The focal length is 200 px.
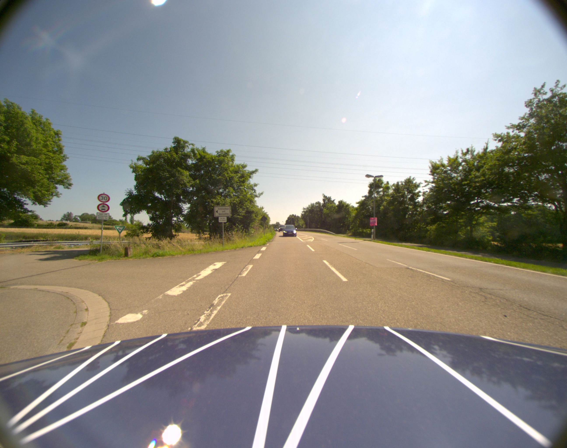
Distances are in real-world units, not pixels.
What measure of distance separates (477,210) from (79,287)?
2448 cm

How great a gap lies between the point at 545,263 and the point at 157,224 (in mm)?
24913

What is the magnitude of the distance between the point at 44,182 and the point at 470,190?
33.0 m

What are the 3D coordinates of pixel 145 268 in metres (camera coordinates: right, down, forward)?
(-6.14, 1.86, 8.78)

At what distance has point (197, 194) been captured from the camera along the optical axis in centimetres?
1915

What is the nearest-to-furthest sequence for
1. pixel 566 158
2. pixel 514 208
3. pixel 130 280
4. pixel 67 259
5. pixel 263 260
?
1. pixel 130 280
2. pixel 263 260
3. pixel 566 158
4. pixel 67 259
5. pixel 514 208

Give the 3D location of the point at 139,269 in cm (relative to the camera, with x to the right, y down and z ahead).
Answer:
(-623, 187, 853)

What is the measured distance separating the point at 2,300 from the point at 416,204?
92.3 ft

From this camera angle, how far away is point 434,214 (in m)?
20.9

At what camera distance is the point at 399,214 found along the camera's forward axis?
23.5 meters

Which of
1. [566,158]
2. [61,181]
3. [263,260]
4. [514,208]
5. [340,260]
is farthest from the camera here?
[61,181]

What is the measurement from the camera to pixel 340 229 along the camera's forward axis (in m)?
42.9

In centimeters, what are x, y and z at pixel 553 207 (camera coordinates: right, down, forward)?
(1597, -109, 1185)

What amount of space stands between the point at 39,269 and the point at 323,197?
192 feet

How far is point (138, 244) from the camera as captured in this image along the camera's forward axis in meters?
14.2

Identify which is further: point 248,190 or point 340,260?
point 248,190

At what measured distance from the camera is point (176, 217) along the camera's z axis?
18.5 metres

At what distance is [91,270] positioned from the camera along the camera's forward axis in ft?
29.3

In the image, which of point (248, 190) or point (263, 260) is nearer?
point (263, 260)

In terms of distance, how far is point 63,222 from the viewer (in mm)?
62827

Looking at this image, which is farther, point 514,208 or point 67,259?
point 514,208

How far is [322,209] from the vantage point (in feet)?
196

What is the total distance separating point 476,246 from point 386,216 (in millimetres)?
13779
